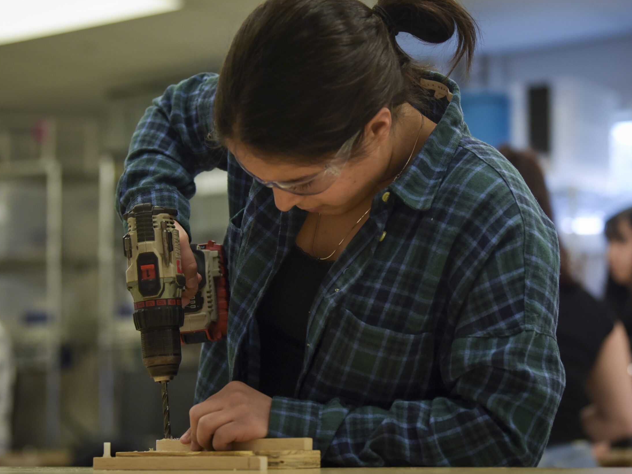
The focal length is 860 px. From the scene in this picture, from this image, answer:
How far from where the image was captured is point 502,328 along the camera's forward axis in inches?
42.9

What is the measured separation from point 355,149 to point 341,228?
0.19m

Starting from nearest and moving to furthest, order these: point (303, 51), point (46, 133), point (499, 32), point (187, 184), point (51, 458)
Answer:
point (303, 51) < point (187, 184) < point (51, 458) < point (499, 32) < point (46, 133)

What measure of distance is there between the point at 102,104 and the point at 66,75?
84cm

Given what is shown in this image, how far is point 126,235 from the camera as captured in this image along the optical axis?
1296 mm

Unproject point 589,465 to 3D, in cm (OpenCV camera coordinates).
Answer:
(74, 62, 235)

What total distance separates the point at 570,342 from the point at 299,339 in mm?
1346

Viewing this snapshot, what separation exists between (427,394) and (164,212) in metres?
0.48

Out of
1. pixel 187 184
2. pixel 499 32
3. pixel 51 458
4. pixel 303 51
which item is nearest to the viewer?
pixel 303 51

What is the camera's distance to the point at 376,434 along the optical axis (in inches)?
43.3

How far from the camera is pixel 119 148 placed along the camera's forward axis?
6193 mm

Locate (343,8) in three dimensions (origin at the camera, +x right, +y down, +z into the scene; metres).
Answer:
(0.04, -0.30, 1.14)

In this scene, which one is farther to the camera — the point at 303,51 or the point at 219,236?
the point at 219,236

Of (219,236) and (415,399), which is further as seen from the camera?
(219,236)

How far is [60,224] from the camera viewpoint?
21.0 ft

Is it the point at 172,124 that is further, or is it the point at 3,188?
the point at 3,188

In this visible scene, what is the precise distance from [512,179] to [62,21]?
14.3 feet

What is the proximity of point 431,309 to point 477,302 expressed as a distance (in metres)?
0.07

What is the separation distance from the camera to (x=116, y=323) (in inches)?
237

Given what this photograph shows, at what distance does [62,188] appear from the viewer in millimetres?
6581

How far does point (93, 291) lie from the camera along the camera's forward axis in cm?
653

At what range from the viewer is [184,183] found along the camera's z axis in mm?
1524

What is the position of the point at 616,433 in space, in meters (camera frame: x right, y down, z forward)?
(0.93, 0.61, 2.70)
